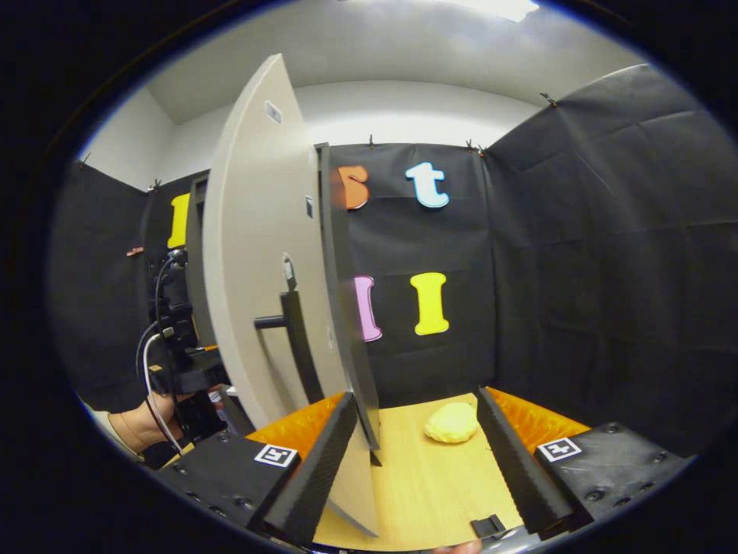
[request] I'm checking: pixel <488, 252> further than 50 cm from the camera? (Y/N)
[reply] N.
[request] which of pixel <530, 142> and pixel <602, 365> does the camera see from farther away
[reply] Pixel <530, 142>.
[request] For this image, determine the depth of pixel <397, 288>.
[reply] 28.4 cm.
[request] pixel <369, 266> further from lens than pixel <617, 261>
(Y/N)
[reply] Y.
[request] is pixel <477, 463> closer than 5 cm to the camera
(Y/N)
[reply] N.
